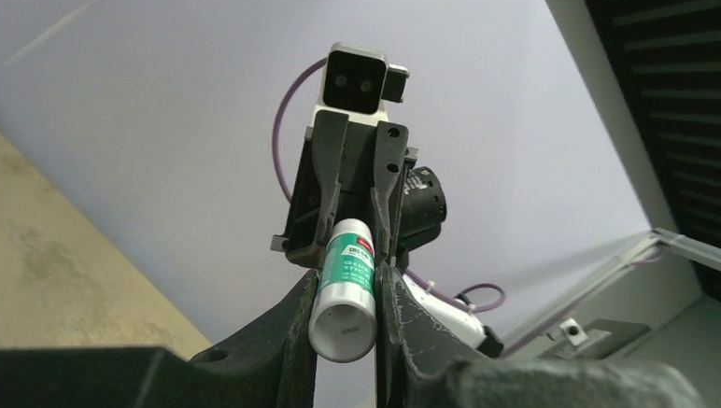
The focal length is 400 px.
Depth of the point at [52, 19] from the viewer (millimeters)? 689 mm
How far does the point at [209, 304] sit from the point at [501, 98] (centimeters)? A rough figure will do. 73 cm
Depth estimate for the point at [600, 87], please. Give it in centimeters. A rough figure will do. 222 cm
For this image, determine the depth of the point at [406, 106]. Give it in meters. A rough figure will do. 0.78 m
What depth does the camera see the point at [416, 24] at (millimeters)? 747 mm
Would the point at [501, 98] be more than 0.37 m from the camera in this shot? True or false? true
